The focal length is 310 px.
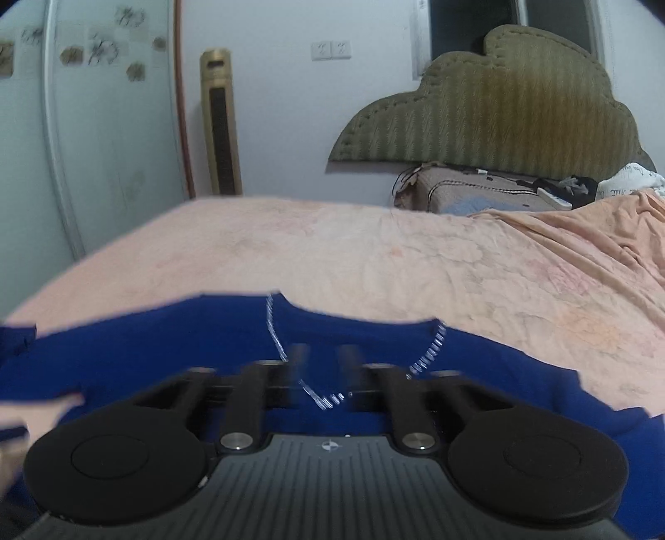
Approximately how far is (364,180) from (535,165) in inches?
34.41

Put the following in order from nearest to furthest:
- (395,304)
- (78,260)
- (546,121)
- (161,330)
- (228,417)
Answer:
1. (228,417)
2. (161,330)
3. (395,304)
4. (78,260)
5. (546,121)

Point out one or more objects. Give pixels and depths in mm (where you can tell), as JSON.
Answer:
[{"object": "pink bedsheet", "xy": [373, 256], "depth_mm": 445}, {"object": "rumpled peach blanket", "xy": [602, 256]}, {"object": "green headboard", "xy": [498, 116], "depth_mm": 1110}, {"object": "neckline", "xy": [315, 399]}, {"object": "brown pillow", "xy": [478, 195], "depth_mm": 821}]

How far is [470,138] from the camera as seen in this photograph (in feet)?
3.895

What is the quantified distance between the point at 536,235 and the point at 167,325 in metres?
0.598

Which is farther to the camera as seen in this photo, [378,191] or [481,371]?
[378,191]

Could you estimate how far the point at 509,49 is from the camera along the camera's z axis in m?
0.924

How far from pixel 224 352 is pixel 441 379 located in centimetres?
24.3

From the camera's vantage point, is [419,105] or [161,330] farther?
[419,105]

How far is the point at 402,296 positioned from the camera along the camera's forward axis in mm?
368

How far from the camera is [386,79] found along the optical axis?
110.8cm

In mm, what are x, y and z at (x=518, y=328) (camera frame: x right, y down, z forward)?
(218, 59, 310)

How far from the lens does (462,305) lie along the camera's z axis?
350 millimetres

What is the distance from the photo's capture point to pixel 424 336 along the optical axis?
0.303m

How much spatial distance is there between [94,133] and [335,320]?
1.143m

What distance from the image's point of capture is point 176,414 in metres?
0.061

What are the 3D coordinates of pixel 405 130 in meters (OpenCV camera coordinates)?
(0.324, -0.632, 1.199)

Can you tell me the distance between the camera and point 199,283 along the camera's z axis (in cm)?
38.9
